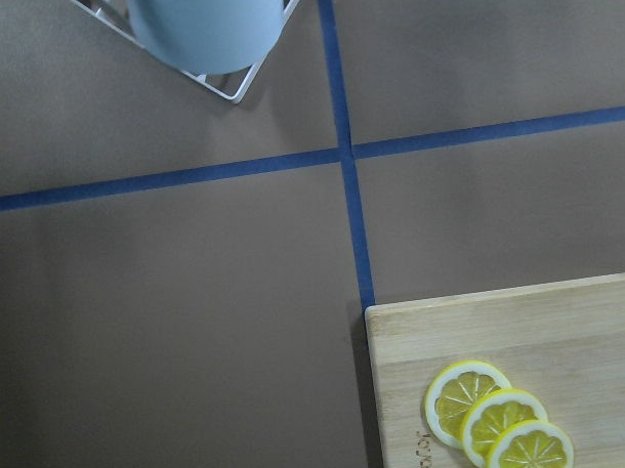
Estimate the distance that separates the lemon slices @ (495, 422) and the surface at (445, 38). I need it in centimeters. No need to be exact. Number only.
26
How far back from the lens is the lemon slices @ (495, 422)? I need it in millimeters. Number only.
309
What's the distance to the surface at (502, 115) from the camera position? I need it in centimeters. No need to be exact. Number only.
33
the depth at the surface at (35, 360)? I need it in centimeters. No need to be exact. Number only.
33
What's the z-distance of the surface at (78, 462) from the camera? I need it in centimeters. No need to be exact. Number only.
34
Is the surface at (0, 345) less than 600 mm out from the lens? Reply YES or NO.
YES
